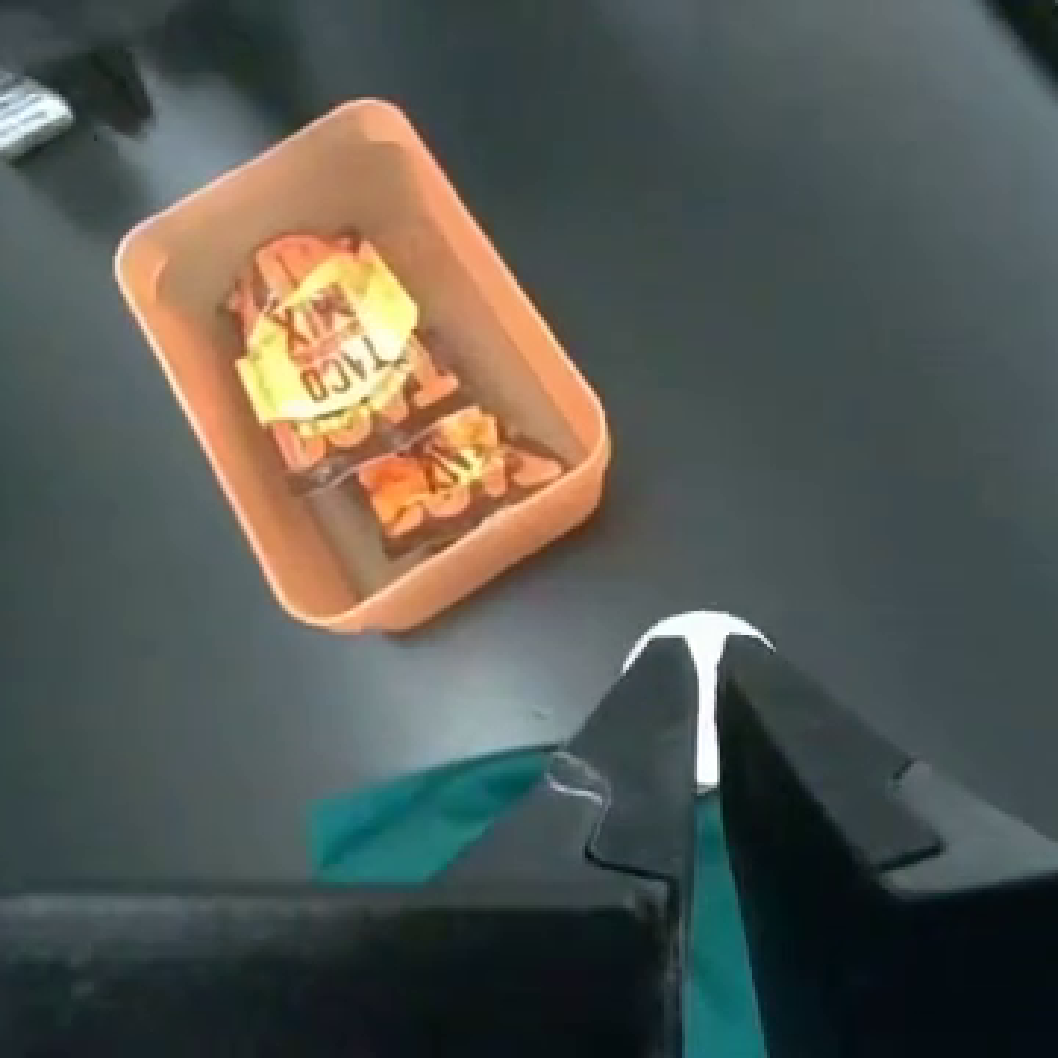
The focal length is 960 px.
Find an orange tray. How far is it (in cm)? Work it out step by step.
Location: (351, 174)
Opposite edges: (244, 166), (485, 580)
Size in the image = sqrt((485 - 244)**2 + (580 - 166)**2) = 479 px
Physical size ~ 19.1 cm
Depth = focal length * physical size / size in the image = 960 * 19.1 / 479 = 38.3 cm
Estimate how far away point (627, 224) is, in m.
0.425
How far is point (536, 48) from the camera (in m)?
0.460
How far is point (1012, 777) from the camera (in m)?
0.344
